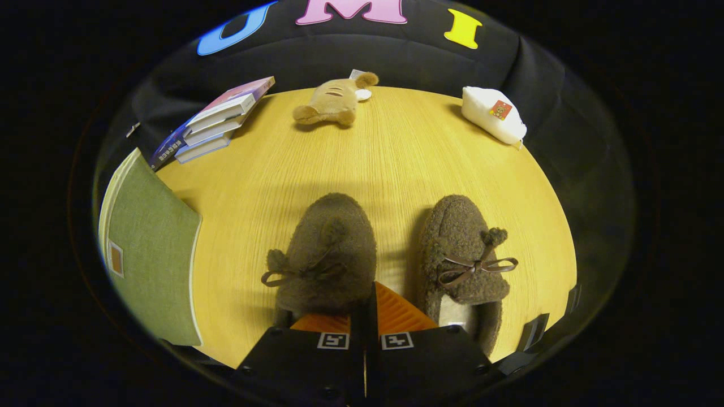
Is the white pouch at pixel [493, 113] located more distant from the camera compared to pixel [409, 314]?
yes
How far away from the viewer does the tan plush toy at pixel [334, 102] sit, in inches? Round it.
Roughly 11 inches from the viewpoint.
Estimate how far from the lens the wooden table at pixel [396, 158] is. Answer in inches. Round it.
Approximately 11 inches.
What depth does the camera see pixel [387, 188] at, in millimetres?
Pixel [387, 188] sits about 251 millimetres away.
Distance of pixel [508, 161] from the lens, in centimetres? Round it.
30 centimetres from the camera.
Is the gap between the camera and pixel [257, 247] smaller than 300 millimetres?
yes
